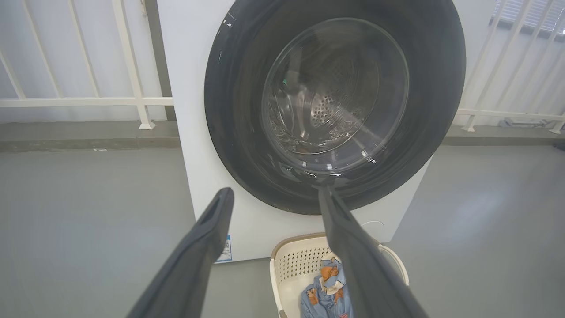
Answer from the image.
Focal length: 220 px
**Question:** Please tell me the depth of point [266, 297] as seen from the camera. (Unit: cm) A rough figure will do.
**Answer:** It's 53 centimeters away.

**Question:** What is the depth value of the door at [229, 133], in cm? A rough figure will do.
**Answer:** Looks like 37 centimeters.

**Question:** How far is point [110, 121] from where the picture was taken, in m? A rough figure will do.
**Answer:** Around 1.20 meters.

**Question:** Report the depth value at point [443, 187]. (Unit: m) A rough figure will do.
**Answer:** The depth is 1.01 meters.

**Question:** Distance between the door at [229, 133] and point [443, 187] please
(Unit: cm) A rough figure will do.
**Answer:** 108 centimeters

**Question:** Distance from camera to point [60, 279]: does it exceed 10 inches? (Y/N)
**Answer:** Y

